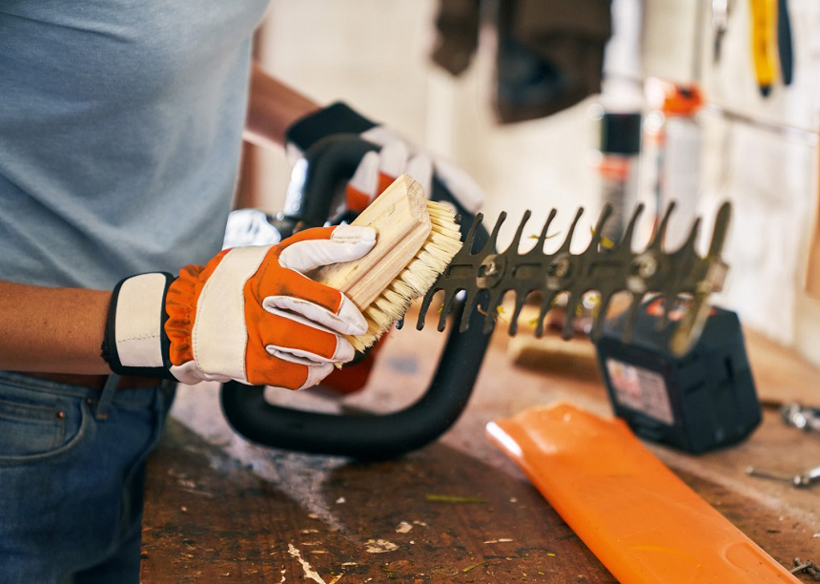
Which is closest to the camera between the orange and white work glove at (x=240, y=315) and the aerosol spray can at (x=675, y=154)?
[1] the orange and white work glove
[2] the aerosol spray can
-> [1] the orange and white work glove
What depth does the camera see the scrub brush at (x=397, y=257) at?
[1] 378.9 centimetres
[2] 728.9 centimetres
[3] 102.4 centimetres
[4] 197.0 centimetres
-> [3] 102.4 centimetres
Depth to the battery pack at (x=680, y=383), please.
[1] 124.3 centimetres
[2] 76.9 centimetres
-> [1] 124.3 centimetres
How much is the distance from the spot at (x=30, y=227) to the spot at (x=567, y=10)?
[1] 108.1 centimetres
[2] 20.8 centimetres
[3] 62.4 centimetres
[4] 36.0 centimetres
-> [1] 108.1 centimetres
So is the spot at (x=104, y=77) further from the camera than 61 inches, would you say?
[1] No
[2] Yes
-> [1] No
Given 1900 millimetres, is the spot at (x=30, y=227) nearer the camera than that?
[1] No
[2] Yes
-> [2] Yes
